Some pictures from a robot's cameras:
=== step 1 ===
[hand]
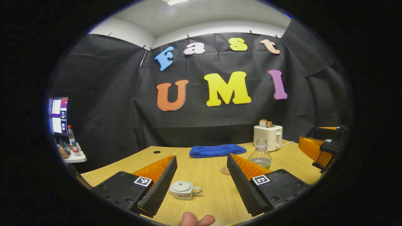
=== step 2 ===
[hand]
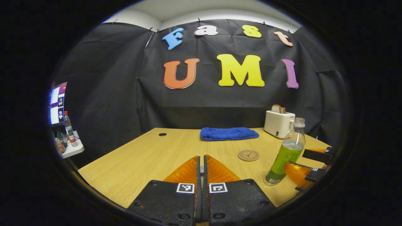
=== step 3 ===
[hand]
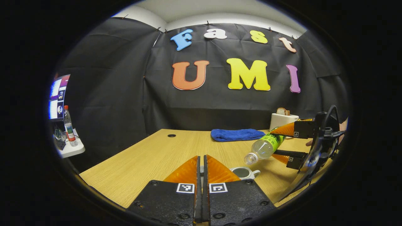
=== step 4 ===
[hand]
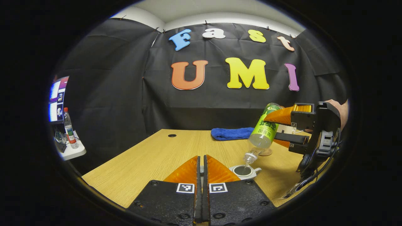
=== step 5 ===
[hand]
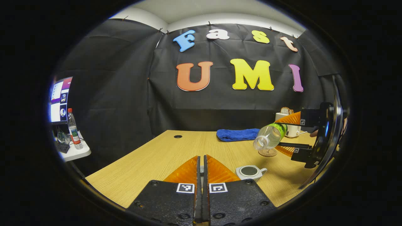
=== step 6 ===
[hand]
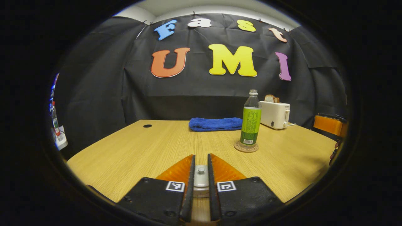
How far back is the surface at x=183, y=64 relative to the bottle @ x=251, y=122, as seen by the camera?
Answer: 33.6cm
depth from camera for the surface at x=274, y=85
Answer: 56.9cm
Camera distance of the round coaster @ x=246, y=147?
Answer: 28.4cm
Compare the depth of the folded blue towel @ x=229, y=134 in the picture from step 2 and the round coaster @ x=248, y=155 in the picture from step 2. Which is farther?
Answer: the folded blue towel
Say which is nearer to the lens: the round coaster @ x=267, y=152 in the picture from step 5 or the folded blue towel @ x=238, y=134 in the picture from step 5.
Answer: the round coaster
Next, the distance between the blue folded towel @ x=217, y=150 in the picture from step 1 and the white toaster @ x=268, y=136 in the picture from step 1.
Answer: 30.4cm
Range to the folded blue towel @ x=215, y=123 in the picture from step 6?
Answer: 51.0cm
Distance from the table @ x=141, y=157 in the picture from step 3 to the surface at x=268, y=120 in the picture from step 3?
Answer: 83.2cm
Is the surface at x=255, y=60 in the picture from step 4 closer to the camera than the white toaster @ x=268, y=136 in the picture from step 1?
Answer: no
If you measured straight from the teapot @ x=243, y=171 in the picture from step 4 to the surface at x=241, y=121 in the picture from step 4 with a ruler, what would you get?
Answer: 54.8cm
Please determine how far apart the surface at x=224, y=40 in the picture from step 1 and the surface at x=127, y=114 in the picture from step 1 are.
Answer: 126.4cm
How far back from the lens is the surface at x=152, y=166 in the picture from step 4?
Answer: 26.2cm
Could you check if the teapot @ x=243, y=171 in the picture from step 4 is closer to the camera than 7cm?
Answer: no
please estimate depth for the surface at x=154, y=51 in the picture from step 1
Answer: 87.8cm
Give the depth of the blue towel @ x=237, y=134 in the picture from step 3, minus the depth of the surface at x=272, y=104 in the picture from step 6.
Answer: 13.3cm
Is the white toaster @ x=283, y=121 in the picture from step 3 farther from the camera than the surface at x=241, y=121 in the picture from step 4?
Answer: no
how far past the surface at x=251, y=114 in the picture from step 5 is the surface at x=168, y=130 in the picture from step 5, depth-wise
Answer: 11.1cm
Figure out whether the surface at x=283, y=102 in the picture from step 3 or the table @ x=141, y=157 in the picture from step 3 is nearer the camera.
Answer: the table @ x=141, y=157 in the picture from step 3
